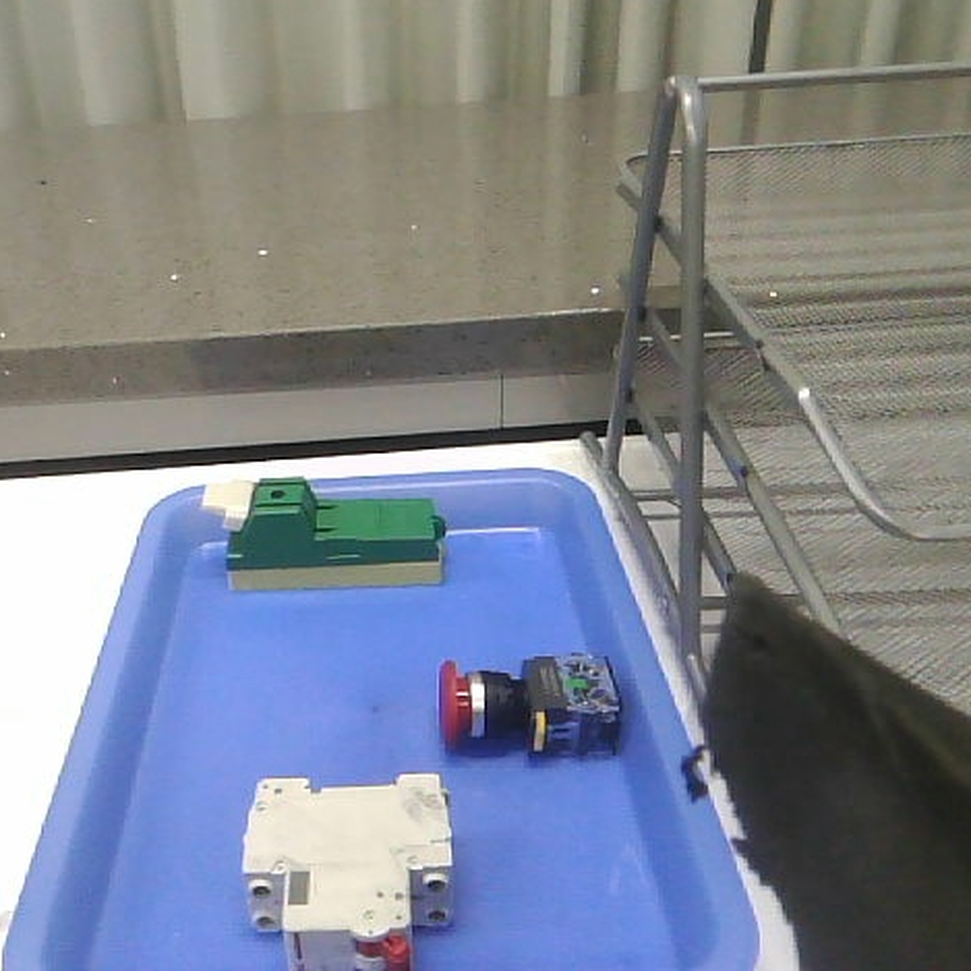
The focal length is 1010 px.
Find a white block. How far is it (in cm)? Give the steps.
Pixel: (346, 858)
Endpoints: (245, 875), (452, 869)
Size in the image = √((452 - 245)² + (875 - 869)²) = 207 px
True size ≈ 7.4 cm
Distance = focal length · true size / size in the image = 1010 · 7.4 / 207 = 36.1 cm
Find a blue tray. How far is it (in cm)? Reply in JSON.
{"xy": [212, 744], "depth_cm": 46.3}
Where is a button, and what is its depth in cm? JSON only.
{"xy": [531, 704], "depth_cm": 43.5}
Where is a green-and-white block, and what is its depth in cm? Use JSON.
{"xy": [334, 541], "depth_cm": 54.3}
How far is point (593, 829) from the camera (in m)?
0.41
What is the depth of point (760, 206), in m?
0.59
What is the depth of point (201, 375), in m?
0.66
